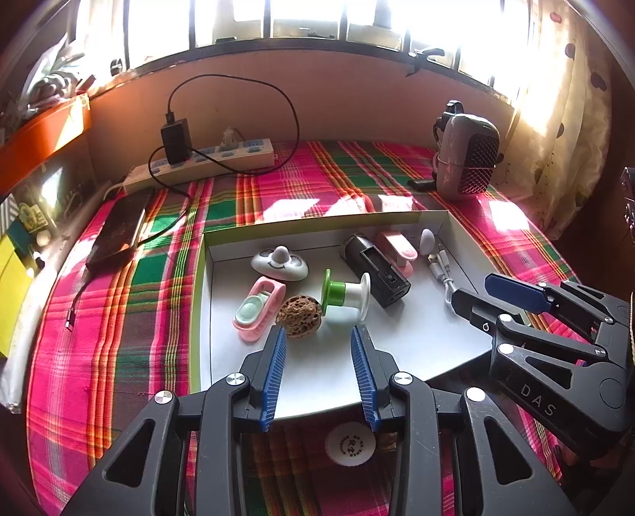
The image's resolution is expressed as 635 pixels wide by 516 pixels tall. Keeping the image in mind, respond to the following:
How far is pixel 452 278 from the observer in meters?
0.208

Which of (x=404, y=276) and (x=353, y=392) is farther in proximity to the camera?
(x=404, y=276)

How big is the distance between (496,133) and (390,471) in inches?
16.26

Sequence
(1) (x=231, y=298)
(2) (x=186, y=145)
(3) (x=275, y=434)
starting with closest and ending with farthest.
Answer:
(3) (x=275, y=434) < (1) (x=231, y=298) < (2) (x=186, y=145)

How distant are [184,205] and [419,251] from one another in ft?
0.927

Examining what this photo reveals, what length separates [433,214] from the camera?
22.4 centimetres

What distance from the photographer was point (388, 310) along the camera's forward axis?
0.184 metres

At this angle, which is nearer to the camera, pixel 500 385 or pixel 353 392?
pixel 500 385

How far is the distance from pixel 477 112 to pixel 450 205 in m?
0.395

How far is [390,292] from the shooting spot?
17.3 cm

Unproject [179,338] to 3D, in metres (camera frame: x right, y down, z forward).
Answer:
(-0.105, 0.052, 0.159)

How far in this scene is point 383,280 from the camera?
0.586ft

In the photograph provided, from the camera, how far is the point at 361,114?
1.379 ft

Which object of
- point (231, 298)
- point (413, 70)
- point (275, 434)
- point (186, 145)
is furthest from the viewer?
point (413, 70)

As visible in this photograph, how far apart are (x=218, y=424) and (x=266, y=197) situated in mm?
265

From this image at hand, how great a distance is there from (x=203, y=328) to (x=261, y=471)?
0.099 m

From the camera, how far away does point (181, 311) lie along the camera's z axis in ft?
0.567

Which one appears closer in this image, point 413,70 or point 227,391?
point 227,391

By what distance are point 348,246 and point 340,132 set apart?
0.359m

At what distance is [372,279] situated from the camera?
7.32 inches

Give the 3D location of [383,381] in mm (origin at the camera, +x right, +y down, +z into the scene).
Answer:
(23, 39, 76)

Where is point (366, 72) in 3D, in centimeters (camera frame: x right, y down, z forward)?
(9.5, -38.0, 34.9)

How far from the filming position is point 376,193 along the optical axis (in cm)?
30.3
